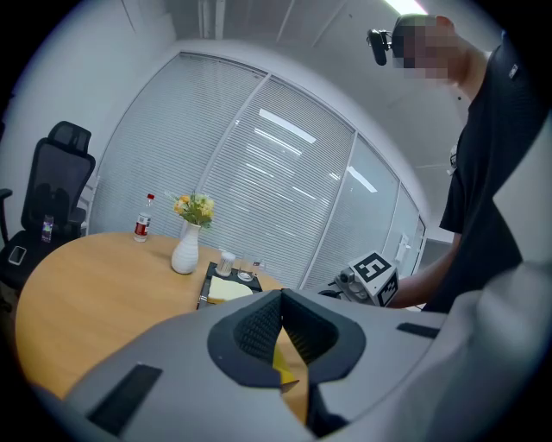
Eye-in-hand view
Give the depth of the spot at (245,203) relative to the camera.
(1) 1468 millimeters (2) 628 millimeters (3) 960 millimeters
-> 3
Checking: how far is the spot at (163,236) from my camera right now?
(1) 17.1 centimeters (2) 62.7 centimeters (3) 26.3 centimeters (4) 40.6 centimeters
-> 2
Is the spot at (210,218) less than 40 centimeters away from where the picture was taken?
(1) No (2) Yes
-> 1
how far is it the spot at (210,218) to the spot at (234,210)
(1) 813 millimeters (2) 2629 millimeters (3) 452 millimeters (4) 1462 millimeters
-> 3
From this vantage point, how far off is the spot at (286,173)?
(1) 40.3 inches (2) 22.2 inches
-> 1
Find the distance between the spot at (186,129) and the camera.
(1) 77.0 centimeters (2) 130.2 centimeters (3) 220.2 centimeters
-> 1
